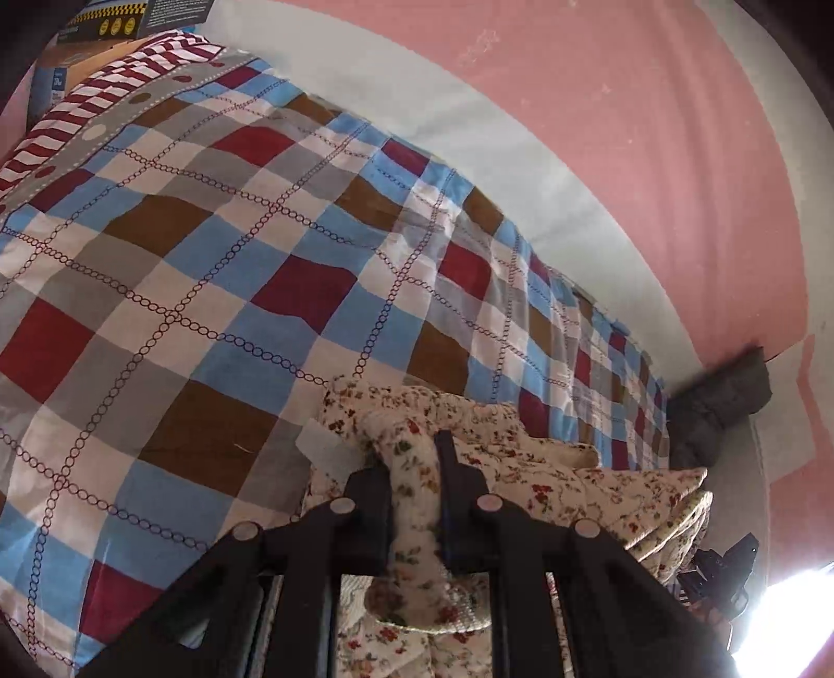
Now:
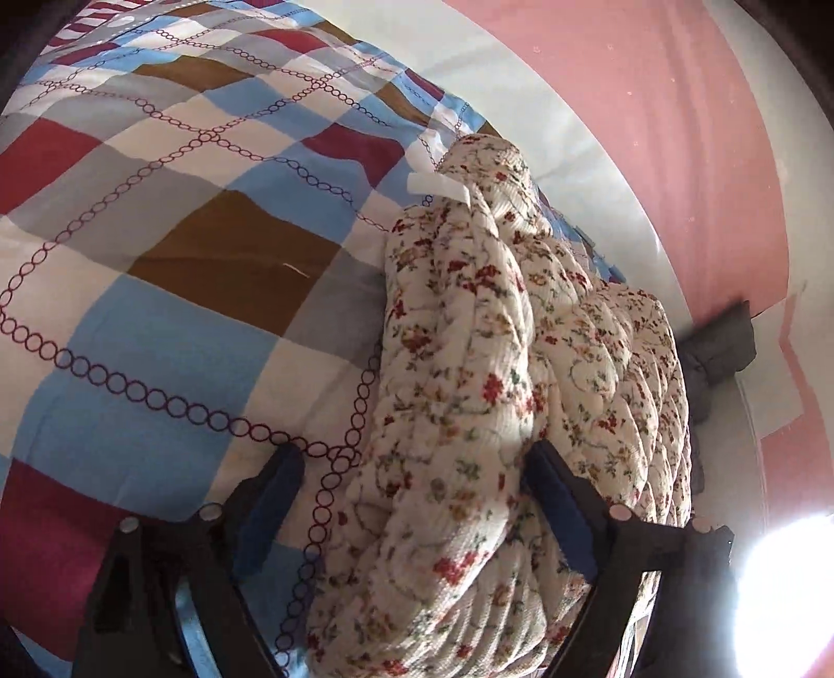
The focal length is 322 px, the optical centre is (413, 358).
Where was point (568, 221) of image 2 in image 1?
[566, 280]
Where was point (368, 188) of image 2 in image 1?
[312, 338]
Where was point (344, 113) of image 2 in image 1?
[301, 238]
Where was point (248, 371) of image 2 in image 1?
[216, 519]
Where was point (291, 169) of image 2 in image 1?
[238, 347]
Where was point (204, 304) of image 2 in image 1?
[187, 479]
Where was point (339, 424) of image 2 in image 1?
hidden
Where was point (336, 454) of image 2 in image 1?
hidden
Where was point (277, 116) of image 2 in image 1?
[233, 265]
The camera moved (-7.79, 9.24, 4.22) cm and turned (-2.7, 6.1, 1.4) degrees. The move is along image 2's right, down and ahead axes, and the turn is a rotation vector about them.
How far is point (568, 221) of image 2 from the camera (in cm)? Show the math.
Same point in image 1: (566, 280)
Lens distortion: too large to triangulate
Depth by eye: about 58.5 cm
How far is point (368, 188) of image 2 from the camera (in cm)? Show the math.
Same point in image 1: (312, 338)
Lens distortion: too large to triangulate
Depth by eye: about 19.5 cm
